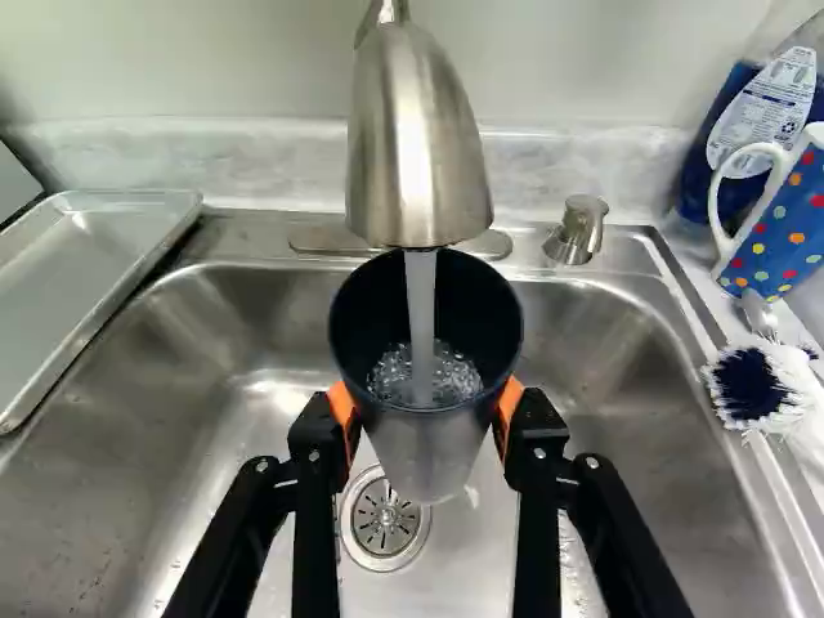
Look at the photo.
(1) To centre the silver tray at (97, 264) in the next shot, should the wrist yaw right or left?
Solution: Left
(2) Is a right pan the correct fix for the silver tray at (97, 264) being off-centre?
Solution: No
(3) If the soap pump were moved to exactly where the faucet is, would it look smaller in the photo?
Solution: No
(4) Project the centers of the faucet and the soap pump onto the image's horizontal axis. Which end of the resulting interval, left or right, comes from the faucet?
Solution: Left
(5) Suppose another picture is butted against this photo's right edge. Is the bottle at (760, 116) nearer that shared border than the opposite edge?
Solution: Yes
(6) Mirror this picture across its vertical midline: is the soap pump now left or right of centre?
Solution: Left
